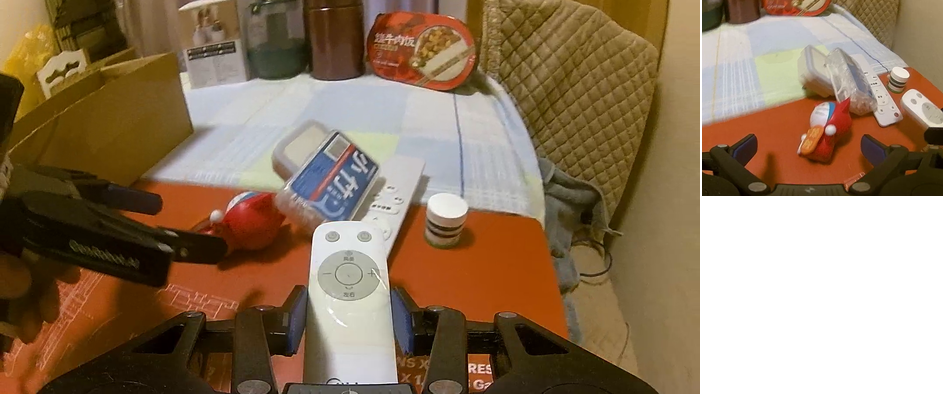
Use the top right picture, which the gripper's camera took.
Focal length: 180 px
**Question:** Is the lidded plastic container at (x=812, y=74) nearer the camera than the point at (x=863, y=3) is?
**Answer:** yes

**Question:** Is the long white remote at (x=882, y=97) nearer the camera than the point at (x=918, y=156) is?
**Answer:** no

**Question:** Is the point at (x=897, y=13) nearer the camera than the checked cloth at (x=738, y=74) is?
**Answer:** no

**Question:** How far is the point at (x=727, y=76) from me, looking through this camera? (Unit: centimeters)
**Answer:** 27

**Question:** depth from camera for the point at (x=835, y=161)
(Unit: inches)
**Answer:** 7

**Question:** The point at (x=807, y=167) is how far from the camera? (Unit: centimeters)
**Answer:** 18

